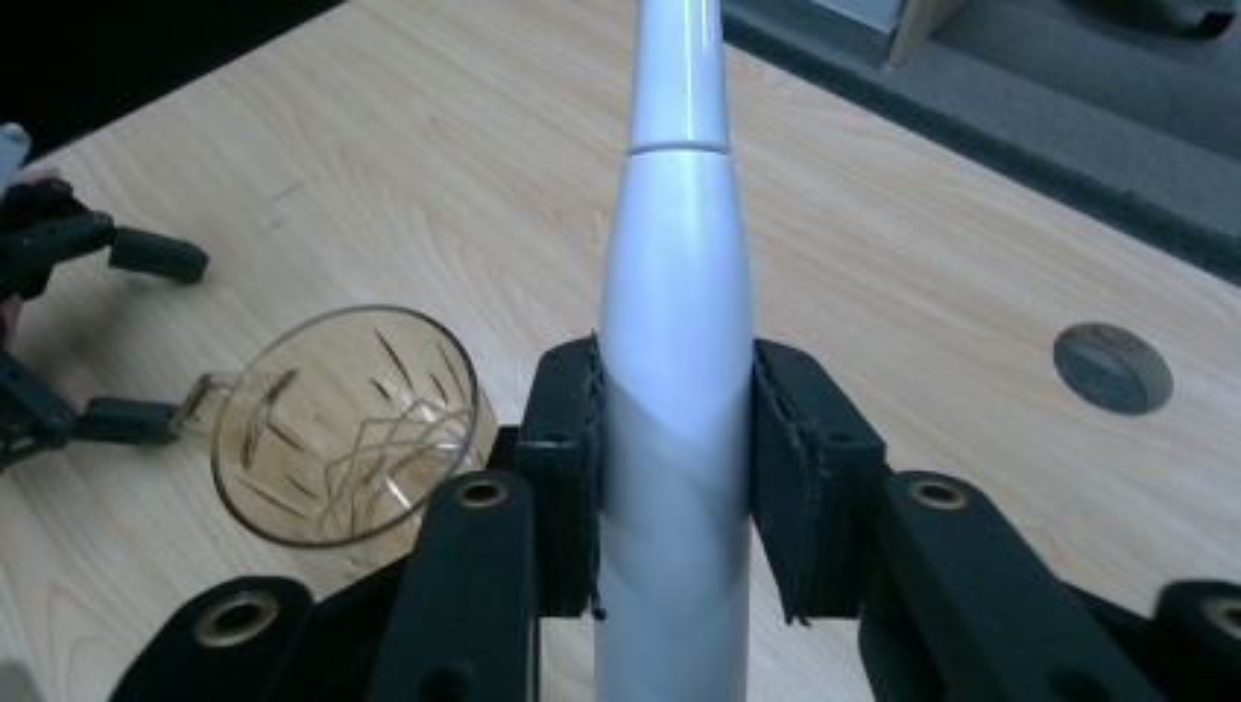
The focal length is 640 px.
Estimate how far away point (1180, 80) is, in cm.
123.1
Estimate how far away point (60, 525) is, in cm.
26.8
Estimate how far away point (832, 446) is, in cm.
7.3
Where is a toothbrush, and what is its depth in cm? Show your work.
Location: (674, 329)
Opposite edges: (600, 350), (750, 352)
Size in the image = √((750 − 600)² + (352 − 350)²) = 150 px
Physical size ≈ 2.2 cm
Depth = focal length × physical size ÷ size in the image = 640 × 2.2 ÷ 150 = 9.4 cm
